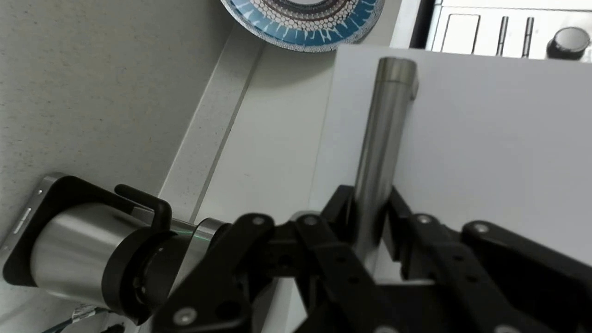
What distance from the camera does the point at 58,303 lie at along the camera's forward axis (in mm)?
621

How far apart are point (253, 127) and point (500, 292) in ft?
2.664

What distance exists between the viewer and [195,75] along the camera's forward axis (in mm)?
864

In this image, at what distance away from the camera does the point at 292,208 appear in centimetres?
76.4

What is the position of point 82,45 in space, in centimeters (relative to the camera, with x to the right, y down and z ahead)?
(-36.2, -20.5, 56.8)

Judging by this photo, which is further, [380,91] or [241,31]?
[241,31]

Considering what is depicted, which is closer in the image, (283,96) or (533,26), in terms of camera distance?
(533,26)

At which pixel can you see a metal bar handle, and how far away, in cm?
(385,120), 15.9 cm

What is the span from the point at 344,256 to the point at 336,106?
0.405 ft

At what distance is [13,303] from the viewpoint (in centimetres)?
54.9

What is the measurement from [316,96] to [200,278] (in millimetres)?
794

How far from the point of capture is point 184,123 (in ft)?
2.838

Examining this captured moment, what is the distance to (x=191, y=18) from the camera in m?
0.803

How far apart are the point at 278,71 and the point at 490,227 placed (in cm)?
84.8

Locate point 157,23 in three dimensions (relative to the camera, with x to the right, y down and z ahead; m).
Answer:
(-0.296, -0.301, 0.710)

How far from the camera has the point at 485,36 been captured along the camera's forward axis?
1.034 feet

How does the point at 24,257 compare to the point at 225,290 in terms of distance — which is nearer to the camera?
the point at 225,290

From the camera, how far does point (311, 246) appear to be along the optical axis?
0.107 metres
